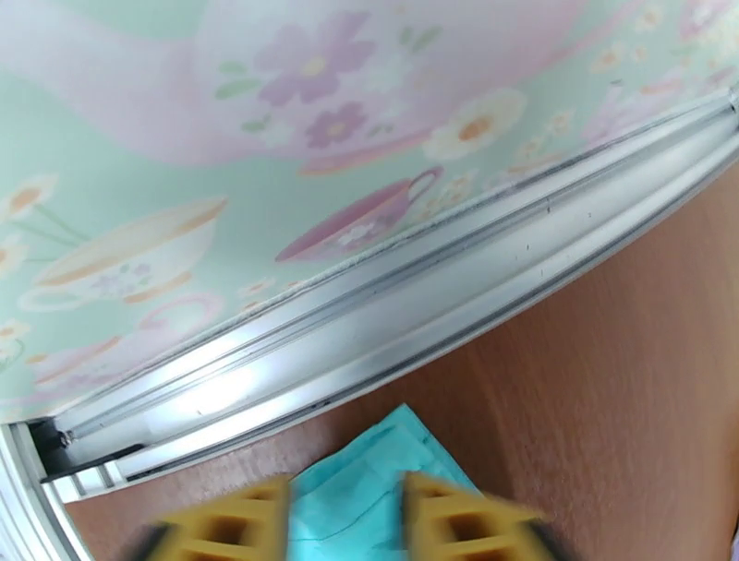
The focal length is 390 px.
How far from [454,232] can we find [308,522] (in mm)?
144

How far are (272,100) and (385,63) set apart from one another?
0.022m

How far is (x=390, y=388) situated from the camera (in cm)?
14.3

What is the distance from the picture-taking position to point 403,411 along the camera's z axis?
14.1 centimetres

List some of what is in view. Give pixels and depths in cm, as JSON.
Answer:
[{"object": "trousers", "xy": [370, 489], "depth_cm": 13.5}]

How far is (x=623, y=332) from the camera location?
139 millimetres

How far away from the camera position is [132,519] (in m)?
0.140

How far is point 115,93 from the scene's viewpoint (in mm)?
42

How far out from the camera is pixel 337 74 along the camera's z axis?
0.062 meters

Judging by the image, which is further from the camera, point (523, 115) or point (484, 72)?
point (523, 115)

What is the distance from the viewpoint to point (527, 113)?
0.110 m

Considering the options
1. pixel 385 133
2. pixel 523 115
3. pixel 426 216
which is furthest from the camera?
pixel 426 216

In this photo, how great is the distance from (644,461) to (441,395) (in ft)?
0.382

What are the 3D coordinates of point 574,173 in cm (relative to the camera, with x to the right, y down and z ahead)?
(12.6, -6.8, 18.7)

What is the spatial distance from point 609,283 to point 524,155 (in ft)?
0.222

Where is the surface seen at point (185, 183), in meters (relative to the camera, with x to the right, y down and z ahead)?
(-0.034, -0.022, 0.073)

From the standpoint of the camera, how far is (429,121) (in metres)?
0.093

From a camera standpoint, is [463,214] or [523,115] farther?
[463,214]
